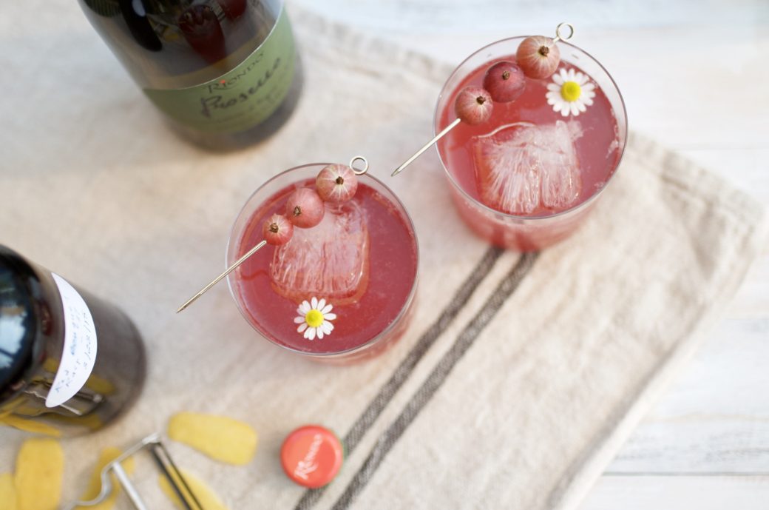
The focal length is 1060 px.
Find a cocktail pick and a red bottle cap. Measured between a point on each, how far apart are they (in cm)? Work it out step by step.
Cocktail pick: pixel (301, 211), depth ~ 45.6 cm
Red bottle cap: pixel (311, 456), depth ~ 49.9 cm
Offset in the image plane ~ 11.4 cm
Depth offset = 49.9 - 45.6 = 4.3 cm
Total distance = sqrt(offset in the image plane**2 + depth offset**2) = sqrt(11.4**2 + 4.3**2) = 12.2 cm
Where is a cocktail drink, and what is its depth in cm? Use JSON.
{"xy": [531, 142], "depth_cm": 47.8}
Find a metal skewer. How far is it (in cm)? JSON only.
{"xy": [458, 121], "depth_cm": 47.6}
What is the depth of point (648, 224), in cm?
52.7
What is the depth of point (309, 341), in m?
0.474
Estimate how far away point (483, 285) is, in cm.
52.6
